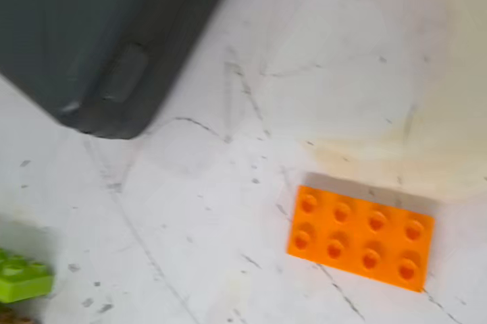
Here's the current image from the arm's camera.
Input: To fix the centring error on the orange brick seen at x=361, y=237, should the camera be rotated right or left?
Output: right
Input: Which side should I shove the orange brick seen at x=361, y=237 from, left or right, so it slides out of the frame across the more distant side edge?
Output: right
